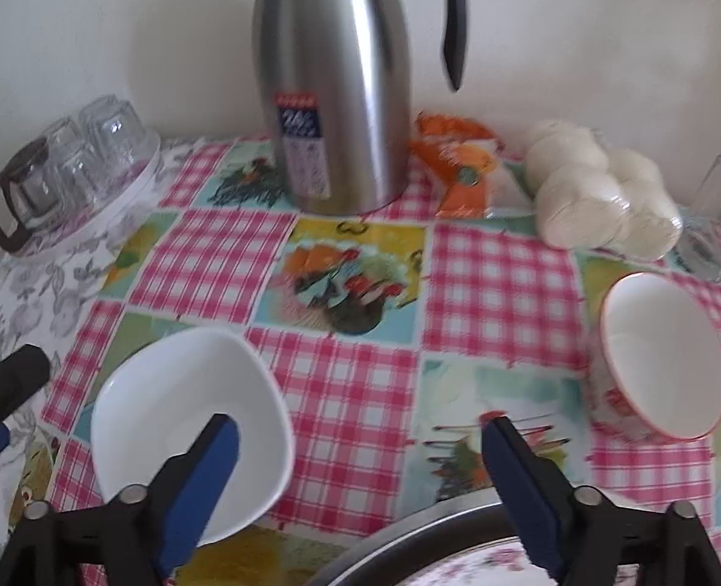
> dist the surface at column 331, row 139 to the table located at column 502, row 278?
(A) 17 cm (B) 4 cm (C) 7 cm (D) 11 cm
(A) 17 cm
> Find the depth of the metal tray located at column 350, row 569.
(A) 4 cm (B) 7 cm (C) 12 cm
(C) 12 cm
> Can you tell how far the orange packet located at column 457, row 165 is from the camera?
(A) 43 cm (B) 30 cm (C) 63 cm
(B) 30 cm
